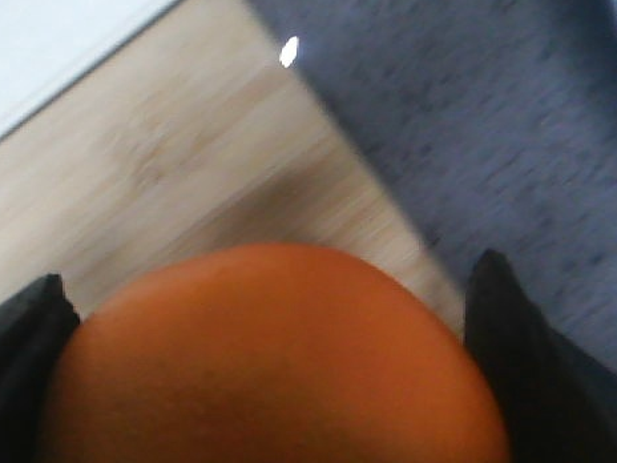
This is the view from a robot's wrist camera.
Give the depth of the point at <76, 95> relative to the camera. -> 6.7 in
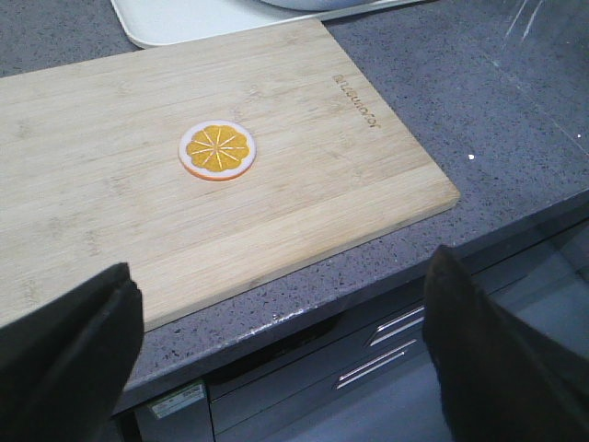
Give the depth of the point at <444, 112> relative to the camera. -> 16.2 in
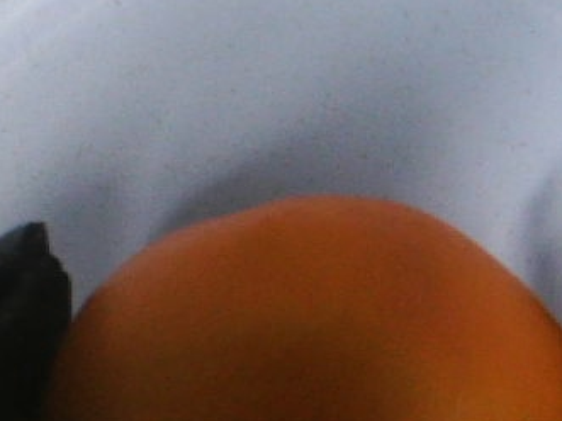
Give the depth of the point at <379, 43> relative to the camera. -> 6.4 in
